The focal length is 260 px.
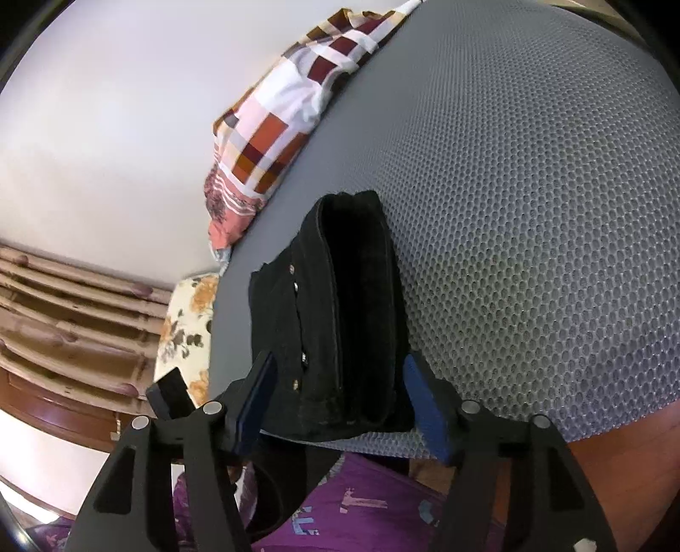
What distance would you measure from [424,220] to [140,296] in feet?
4.890

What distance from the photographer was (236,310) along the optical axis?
0.591m

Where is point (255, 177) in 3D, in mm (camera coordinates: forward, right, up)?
(503, -166, 233)

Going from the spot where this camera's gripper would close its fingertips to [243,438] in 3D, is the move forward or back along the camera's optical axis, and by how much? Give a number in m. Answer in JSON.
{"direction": "back", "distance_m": 0.062}

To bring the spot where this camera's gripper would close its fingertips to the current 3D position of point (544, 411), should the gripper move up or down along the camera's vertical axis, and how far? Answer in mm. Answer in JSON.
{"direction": "down", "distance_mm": 24}

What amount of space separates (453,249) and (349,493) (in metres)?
0.233

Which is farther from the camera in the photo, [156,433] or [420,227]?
[420,227]

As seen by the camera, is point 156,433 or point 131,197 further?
point 131,197

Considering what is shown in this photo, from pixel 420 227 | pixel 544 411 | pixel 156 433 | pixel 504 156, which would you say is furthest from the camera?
pixel 420 227

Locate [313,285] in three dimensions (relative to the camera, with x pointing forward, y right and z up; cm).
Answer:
(19.0, -1.5, 0.1)

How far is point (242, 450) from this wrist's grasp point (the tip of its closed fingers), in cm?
7.2

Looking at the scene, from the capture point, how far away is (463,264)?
0.493ft

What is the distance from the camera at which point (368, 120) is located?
294 millimetres

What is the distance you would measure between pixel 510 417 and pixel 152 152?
0.925 meters

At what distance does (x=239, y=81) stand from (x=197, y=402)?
1.047m

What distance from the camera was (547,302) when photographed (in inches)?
3.95

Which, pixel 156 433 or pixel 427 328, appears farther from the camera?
pixel 427 328

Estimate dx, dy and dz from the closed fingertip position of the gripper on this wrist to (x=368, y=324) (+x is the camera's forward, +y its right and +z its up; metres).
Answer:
(0.048, 0.022, 0.011)

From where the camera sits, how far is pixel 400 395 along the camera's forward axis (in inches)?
6.04

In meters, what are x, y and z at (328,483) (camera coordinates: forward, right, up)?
(0.214, -0.006, -0.200)

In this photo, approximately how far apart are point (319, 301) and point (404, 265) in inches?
2.72

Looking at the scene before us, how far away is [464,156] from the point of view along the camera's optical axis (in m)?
0.163

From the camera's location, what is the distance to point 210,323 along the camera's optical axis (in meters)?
0.922

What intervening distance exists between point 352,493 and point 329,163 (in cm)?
41.3

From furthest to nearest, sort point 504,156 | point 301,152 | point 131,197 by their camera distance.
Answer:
point 131,197
point 301,152
point 504,156

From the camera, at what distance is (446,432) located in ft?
0.211

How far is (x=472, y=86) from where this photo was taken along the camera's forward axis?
0.517 ft
